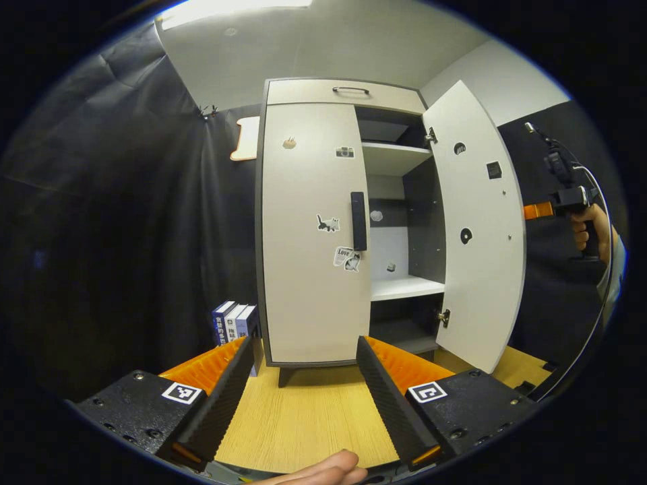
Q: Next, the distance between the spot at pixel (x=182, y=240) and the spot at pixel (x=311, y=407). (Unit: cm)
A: 83.6
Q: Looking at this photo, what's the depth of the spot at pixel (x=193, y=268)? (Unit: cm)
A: 81.5
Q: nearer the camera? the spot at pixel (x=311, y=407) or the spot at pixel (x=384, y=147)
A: spot at pixel (x=311, y=407)
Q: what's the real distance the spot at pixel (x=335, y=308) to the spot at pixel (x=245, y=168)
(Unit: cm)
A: 83.8
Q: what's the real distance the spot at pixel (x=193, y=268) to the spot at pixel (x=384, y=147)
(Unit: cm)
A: 90.6
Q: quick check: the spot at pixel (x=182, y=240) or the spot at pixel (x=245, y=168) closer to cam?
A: spot at pixel (x=182, y=240)
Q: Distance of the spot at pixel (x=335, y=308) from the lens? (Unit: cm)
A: 48.8
